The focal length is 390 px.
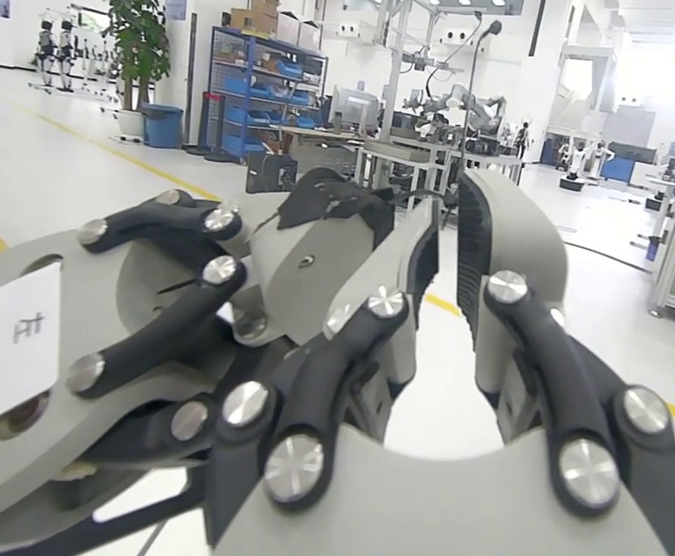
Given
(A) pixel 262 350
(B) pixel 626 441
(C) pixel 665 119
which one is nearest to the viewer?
(B) pixel 626 441

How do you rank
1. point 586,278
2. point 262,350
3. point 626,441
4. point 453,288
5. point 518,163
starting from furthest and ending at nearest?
1. point 518,163
2. point 586,278
3. point 453,288
4. point 262,350
5. point 626,441

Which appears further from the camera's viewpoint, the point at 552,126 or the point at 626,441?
the point at 552,126

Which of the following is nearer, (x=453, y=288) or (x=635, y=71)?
(x=453, y=288)

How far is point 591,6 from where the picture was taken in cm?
525.6

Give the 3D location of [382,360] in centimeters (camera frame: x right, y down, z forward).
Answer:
(1.0, 1.6, 8.3)

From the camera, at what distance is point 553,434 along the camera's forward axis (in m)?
0.060

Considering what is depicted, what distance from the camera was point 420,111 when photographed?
155.46 inches

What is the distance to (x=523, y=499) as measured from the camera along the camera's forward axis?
0.057m

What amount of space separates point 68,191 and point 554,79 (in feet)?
21.760

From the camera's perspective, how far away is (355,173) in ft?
13.893

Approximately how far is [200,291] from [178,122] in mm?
5259

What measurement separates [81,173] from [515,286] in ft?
14.206

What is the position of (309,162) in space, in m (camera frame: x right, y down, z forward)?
(-0.294, -1.317, 4.427)

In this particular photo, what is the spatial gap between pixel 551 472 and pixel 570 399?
0.012 m

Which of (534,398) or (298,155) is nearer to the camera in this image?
(534,398)

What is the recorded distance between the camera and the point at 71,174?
3.703 meters

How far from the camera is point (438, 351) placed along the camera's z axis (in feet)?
6.507

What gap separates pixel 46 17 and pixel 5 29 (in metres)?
0.483

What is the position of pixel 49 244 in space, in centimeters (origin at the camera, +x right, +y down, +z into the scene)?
(-8.3, -1.3, 14.5)

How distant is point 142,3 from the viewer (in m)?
4.419

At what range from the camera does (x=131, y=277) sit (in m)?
0.135

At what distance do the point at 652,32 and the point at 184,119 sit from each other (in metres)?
7.569
